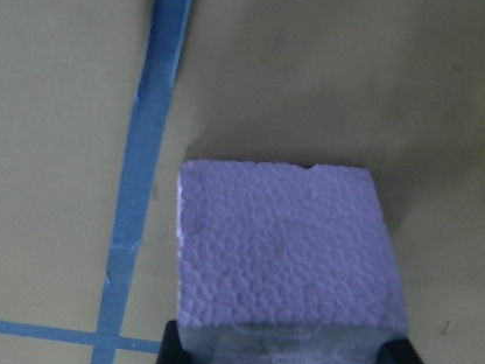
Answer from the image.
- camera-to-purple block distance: 14 cm.
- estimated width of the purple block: 6 cm.
